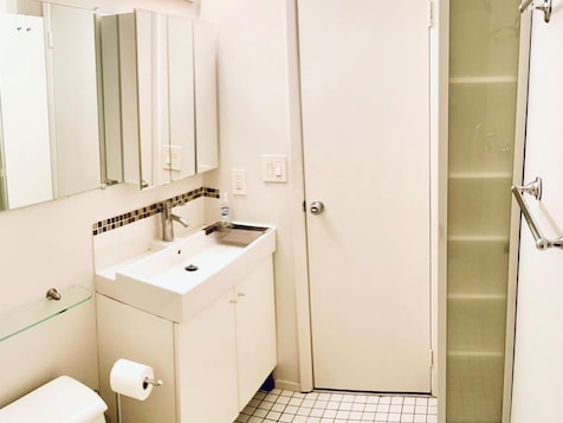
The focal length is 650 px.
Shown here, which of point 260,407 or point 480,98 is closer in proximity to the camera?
point 480,98

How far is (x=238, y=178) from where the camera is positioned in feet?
10.0

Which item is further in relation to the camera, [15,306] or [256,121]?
[256,121]

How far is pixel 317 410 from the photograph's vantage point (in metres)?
3.00

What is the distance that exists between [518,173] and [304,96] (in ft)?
3.37

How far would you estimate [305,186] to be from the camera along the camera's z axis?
9.77ft

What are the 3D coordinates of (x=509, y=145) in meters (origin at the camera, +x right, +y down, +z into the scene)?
(0.79, -0.23, 2.29)

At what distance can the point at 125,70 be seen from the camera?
2398mm

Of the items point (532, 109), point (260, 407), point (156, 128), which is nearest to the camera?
point (532, 109)

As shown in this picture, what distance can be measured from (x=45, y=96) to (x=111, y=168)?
16.2 inches

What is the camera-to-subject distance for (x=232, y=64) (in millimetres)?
2972

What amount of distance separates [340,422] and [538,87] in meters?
1.66

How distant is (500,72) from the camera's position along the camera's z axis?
2.26 metres

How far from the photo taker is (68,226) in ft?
7.50

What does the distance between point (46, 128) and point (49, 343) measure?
74cm

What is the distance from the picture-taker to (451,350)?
2.54 metres

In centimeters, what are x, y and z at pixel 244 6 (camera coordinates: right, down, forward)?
(-16, -90, 290)

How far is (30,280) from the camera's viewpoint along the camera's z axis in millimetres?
2138

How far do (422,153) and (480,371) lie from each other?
0.93m

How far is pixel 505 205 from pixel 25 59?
1.69 meters

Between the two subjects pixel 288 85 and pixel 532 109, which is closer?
pixel 532 109

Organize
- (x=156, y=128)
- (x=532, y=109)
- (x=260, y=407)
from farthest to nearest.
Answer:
1. (x=260, y=407)
2. (x=156, y=128)
3. (x=532, y=109)

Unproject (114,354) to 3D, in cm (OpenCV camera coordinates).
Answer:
(-63, 54, 245)
